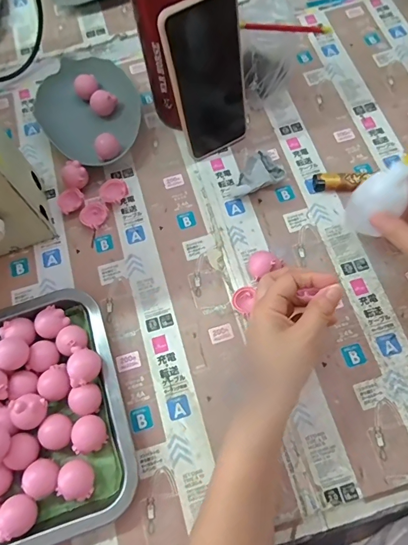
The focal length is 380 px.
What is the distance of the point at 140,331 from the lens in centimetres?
39.2

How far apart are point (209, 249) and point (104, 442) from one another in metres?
0.216

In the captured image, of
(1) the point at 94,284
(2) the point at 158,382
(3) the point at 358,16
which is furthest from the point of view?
(3) the point at 358,16

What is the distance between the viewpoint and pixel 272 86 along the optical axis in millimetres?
466

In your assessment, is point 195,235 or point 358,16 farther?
point 358,16

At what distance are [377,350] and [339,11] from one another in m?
0.472

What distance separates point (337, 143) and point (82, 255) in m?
0.326

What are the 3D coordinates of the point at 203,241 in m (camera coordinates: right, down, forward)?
(0.000, -0.034, 0.426)

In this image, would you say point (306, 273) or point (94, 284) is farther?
point (94, 284)

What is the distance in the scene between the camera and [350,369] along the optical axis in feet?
1.209

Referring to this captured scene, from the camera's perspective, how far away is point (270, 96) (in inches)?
19.19

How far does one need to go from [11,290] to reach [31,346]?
8.1 centimetres

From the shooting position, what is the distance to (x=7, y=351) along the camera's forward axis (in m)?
0.345

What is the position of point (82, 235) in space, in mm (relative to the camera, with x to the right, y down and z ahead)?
(-137, -42, 435)

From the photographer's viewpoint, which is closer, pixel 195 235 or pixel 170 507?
pixel 170 507

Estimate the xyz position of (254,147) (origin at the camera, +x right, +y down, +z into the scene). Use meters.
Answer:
(0.060, -0.150, 0.464)

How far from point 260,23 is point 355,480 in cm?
47.0

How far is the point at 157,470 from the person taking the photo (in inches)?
13.54

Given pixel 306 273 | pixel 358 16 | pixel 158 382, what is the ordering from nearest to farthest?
pixel 306 273 → pixel 158 382 → pixel 358 16

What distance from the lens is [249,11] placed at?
43.4cm

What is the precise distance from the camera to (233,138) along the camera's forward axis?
0.490 m

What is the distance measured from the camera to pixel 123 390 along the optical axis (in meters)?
0.370

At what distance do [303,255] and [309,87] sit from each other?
0.774ft
